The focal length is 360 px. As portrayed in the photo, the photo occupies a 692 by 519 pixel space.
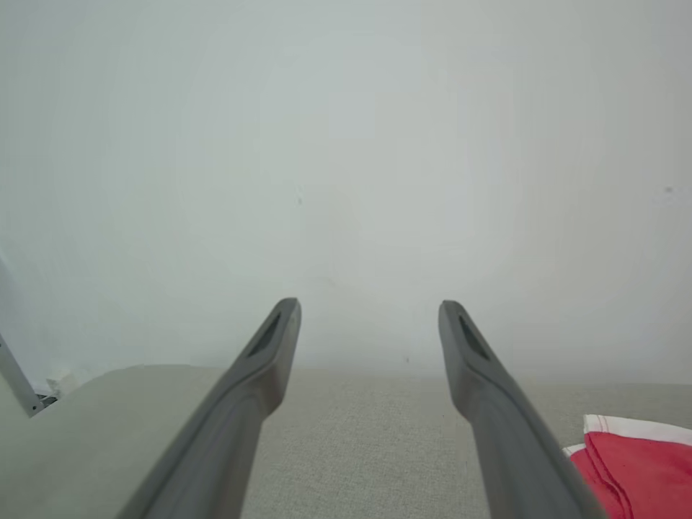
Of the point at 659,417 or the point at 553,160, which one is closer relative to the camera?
the point at 659,417

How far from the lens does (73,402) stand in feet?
2.02

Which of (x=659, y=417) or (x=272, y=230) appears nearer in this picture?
(x=659, y=417)

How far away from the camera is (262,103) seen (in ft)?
2.14

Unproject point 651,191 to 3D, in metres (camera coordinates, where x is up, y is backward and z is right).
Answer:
(0.097, -0.466, 0.427)

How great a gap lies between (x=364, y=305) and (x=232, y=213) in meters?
0.33

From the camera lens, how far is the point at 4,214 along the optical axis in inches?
39.99

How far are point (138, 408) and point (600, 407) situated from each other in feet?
2.07

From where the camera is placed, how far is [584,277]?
1.733 ft

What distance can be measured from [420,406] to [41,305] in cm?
122.4

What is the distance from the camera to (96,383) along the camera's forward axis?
67.9cm

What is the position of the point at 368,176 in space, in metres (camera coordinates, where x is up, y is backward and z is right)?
(0.140, -0.618, 0.038)

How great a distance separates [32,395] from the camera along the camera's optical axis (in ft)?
3.71

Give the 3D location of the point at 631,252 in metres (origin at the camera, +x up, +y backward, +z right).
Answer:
(0.012, -0.495, 0.425)

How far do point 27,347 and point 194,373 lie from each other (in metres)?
1.00

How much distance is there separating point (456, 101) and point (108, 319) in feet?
3.37

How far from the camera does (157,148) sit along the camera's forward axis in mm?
764

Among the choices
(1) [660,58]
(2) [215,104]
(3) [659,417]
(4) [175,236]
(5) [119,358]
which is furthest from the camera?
(5) [119,358]

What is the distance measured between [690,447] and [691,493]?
48mm

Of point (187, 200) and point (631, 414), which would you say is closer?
point (631, 414)

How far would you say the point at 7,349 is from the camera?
1.10 meters

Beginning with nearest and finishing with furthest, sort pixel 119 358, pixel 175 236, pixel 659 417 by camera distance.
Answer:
1. pixel 659 417
2. pixel 175 236
3. pixel 119 358

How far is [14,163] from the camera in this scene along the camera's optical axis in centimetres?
93.3
